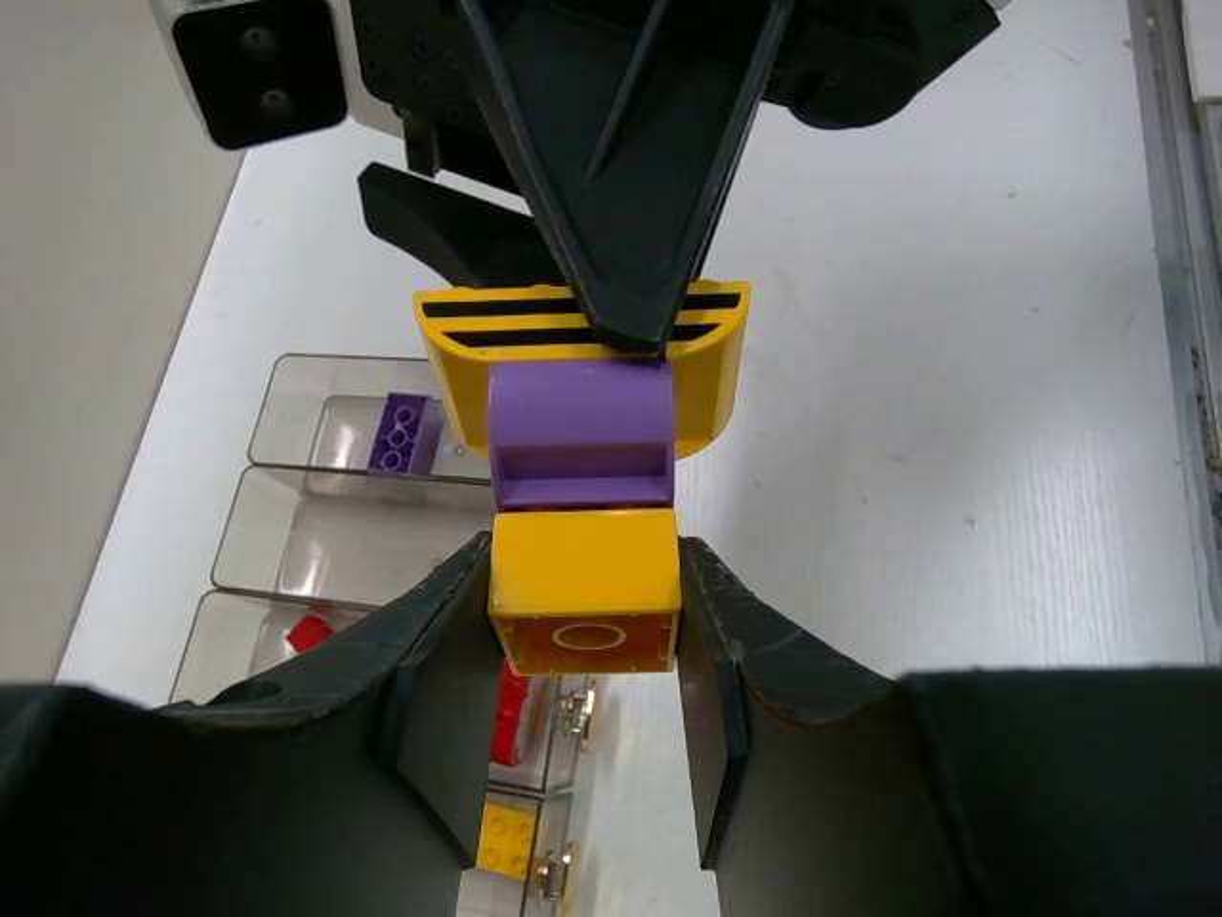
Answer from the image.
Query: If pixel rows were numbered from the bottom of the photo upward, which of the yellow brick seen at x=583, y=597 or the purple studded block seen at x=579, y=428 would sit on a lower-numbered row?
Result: the yellow brick
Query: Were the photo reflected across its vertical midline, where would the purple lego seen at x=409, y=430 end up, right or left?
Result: right
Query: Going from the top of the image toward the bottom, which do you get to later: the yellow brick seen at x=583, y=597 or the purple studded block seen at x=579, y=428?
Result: the yellow brick
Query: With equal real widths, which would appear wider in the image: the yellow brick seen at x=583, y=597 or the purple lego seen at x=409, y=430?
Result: the yellow brick
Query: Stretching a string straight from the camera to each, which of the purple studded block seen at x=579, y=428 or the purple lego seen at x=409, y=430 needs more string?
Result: the purple lego
